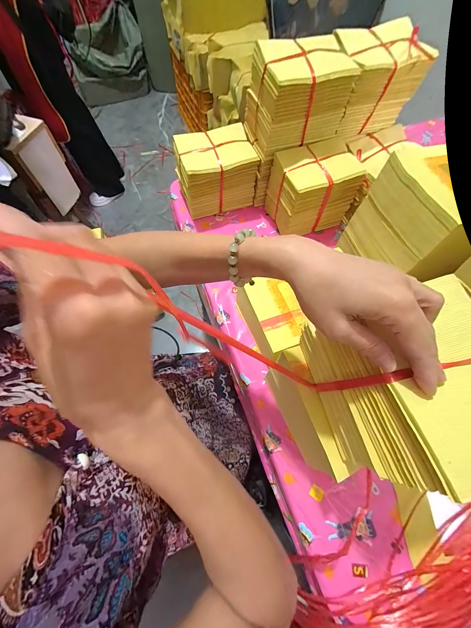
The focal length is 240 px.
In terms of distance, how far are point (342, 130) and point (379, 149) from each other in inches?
3.64

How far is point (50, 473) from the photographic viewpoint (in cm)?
16.8

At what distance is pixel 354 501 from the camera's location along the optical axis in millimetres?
393

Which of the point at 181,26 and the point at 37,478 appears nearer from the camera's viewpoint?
the point at 37,478

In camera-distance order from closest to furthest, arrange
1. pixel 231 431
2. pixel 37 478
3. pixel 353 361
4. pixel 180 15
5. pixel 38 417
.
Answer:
pixel 37 478 → pixel 38 417 → pixel 353 361 → pixel 231 431 → pixel 180 15

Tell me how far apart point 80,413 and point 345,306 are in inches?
7.13

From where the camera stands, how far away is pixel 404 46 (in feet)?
1.446

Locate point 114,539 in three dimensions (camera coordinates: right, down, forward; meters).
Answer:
(-0.089, 0.167, 0.180)

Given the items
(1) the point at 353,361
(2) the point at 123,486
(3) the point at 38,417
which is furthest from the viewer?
(1) the point at 353,361

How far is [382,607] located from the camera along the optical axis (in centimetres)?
33.9

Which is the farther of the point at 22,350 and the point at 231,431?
the point at 231,431

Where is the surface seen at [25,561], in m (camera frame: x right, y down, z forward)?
(-0.115, 0.136, 0.134)

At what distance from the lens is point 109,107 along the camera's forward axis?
6.286 ft

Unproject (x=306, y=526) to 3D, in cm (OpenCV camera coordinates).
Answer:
(11.1, 33.2, 38.1)

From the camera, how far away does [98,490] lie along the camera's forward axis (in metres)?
0.198

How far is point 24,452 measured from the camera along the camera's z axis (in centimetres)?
15.9

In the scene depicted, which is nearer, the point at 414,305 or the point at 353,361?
the point at 414,305

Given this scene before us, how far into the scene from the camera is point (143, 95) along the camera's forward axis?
1938 millimetres

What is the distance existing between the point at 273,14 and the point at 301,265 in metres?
1.217

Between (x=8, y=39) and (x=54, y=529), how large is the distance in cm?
152.9

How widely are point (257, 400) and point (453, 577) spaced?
359mm

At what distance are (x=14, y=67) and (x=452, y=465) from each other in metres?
1.686

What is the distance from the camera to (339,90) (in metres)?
0.434
